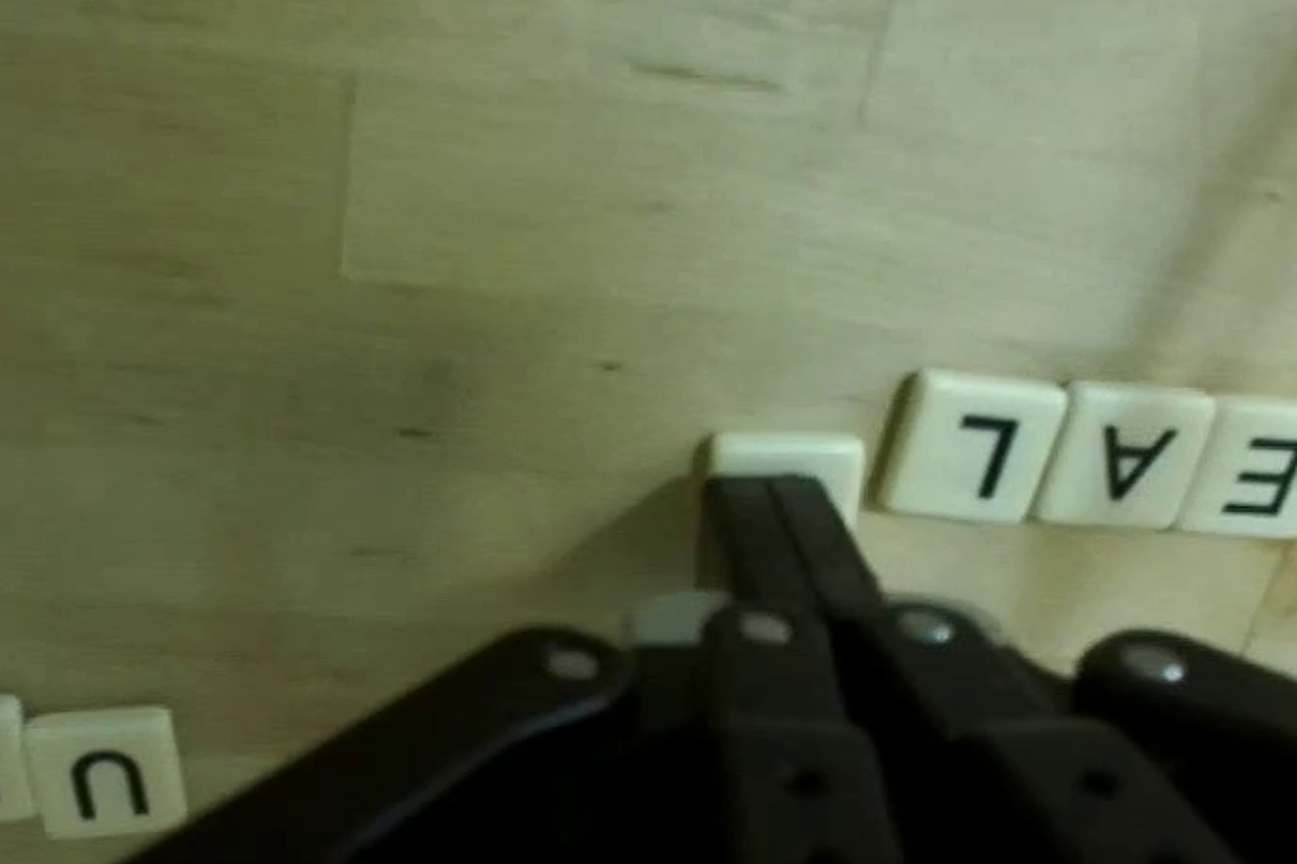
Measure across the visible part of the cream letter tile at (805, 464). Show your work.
Physical span ≈ 2.0 cm
Edges: (716, 434), (864, 485)
Span in pixels = √((864 - 716)² + (485 - 434)²) = 157 px
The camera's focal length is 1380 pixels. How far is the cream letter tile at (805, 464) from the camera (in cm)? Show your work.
Distance = focal length × physical span / span in pixels = 1380 × 2.0 / 157 = 17.6 cm
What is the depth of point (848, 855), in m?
0.09
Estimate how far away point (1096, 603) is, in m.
0.19
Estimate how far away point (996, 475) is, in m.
0.17
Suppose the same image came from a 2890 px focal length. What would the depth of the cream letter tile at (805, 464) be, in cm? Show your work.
Distance = focal length × physical span / span in pixels = 2890 × 2.0 / 157 = 36.8 cm
